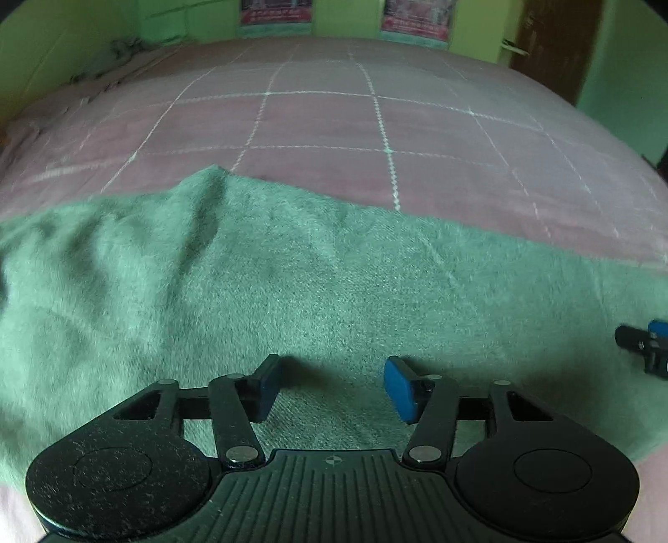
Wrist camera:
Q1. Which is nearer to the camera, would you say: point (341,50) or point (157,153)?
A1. Point (157,153)

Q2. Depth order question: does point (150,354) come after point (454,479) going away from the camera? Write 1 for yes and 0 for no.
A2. 1

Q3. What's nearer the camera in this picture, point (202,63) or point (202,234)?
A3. Point (202,234)

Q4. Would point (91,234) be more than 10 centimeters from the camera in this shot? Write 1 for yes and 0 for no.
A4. 1

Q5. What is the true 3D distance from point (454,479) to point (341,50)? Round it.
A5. 91 centimeters

